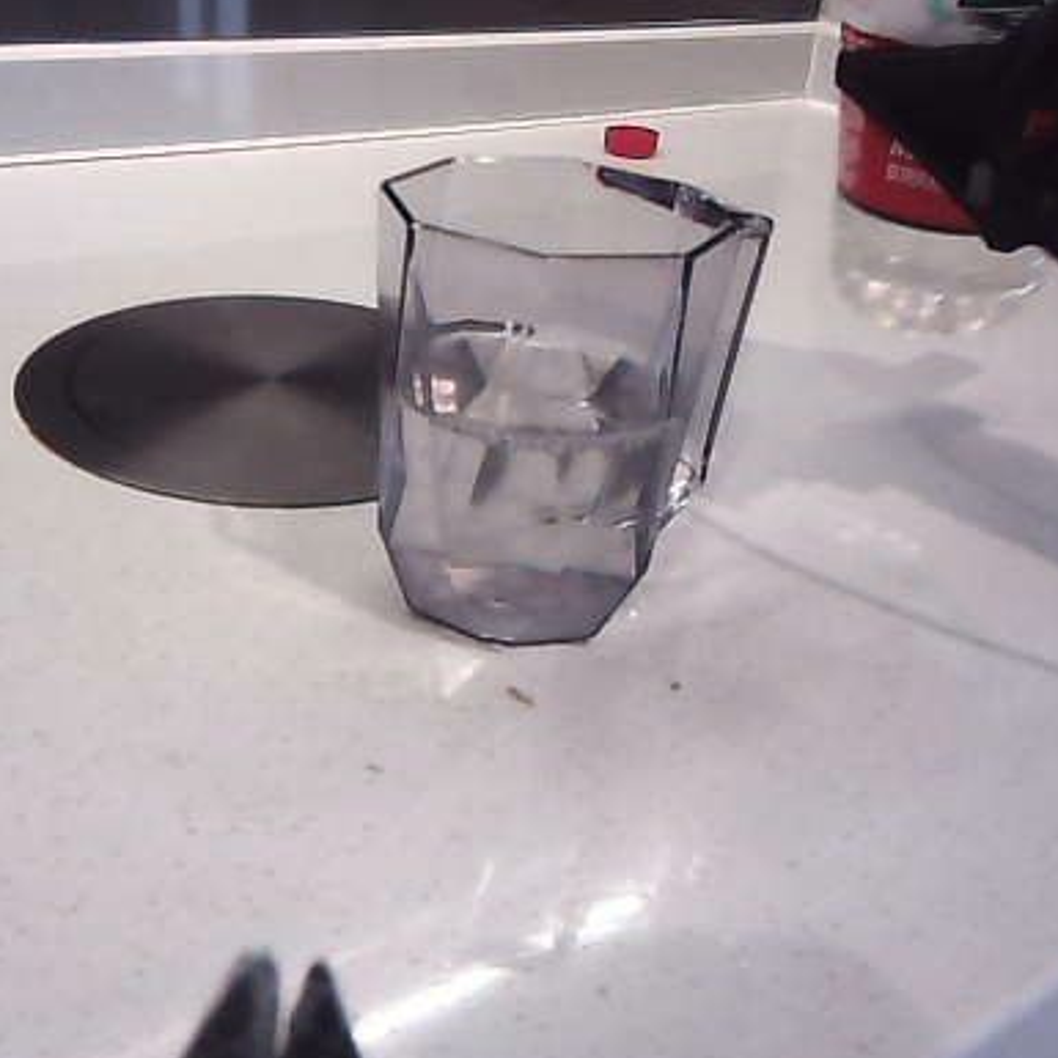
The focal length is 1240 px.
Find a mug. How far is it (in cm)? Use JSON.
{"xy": [564, 397], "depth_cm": 27.1}
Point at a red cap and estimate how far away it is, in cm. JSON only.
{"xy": [630, 138], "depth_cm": 78.3}
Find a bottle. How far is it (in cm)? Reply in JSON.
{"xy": [910, 171], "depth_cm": 36.8}
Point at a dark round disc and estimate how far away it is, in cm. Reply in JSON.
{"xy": [207, 397], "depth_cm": 41.4}
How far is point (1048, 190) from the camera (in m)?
0.326
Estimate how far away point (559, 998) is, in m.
0.218
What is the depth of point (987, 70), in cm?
33.0
